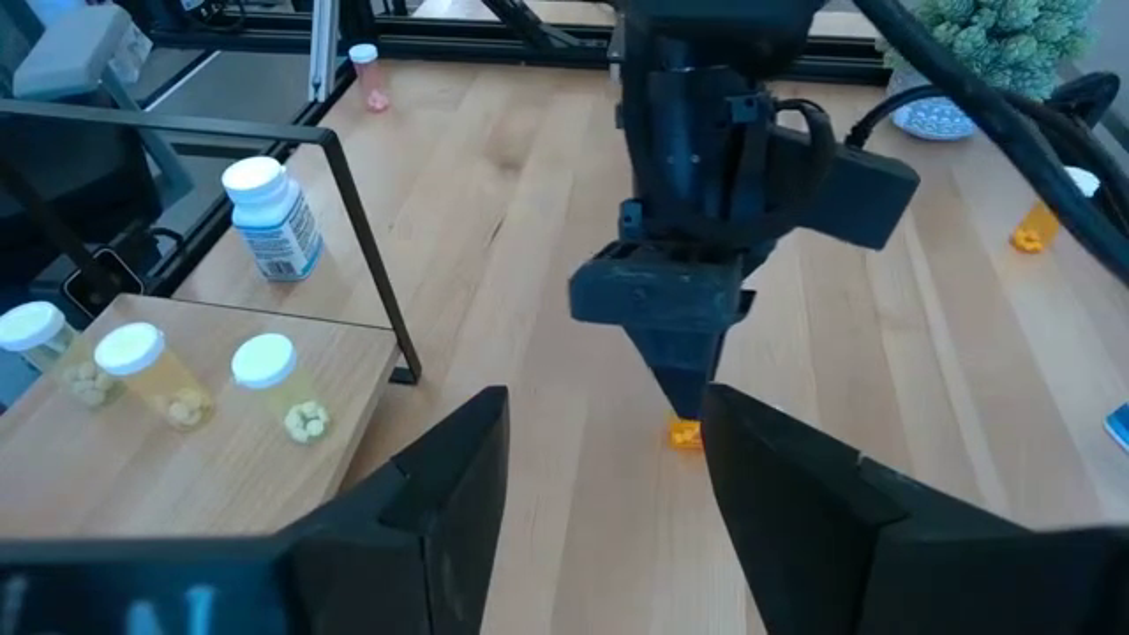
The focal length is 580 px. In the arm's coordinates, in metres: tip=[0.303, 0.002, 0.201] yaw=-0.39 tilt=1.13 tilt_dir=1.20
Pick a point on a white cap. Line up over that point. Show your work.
White cap: at (265, 360)
Going straight down, the gripper lands: below the image
Offset right in the image ≈ -0.148 m
Offset up in the image ≈ 0.100 m
Image right, in the arm's axes = (cos(yaw), sin(yaw)) = (cos(-0.39), sin(-0.39)) = (0.925, -0.380)
Image up, in the arm's axes = (-sin(yaw), cos(yaw)) = (0.380, 0.925)
Move = offset right × image right + offset up × image up = -0.148 × (0.925, -0.380) + 0.100 × (0.380, 0.925) = (-0.099, 0.149) m
Target = tip + move = (0.303, 0.002) + (-0.099, 0.149) = (0.204, 0.151) m
Length of the move = √((-0.099)² + 0.149²) = 0.179 m
Lined up before moving (within 0.02 m)? 0.179 ≥ 0.02, so no
